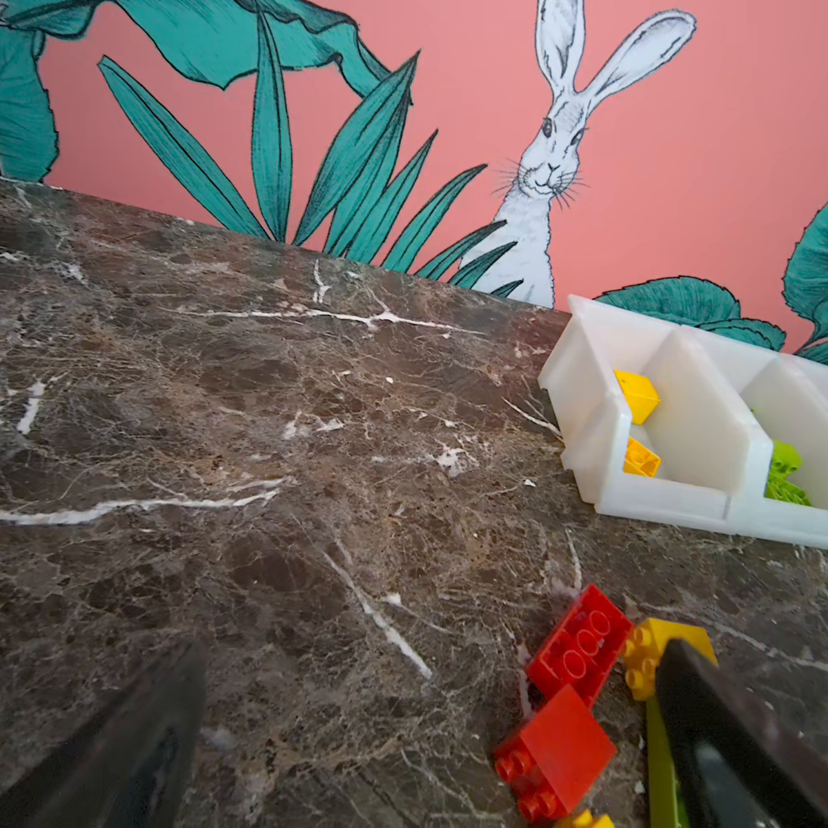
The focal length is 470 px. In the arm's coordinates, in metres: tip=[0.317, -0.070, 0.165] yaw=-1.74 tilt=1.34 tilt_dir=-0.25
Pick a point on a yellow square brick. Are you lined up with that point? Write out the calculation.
Yellow square brick: at (648, 631)
Going straight down, the gripper lands at: (314, 820)
Error right in the picture ≈ 0.170 m
Error up in the picture ≈ 0.081 m
Picture right, in the arm's axes = (cos(yaw), sin(yaw)) = (cos(-1.74), sin(-1.74)) = (-0.168, -0.986)
Picture up, in the arm's axes = (-sin(yaw), cos(yaw)) = (0.986, -0.168)
Move = error right × picture right + error up × picture up = 0.170 × (-0.168, -0.986) + 0.081 × (0.986, -0.168) = (0.051, -0.181) m
Target = tip + move = (0.317, -0.070) + (0.051, -0.181) = (0.368, -0.251) m
Length of the move = √(0.051² + (-0.181)²) = 0.188 m
Lined up (within 0.02 m)? 0.188 ≥ 0.02, so no
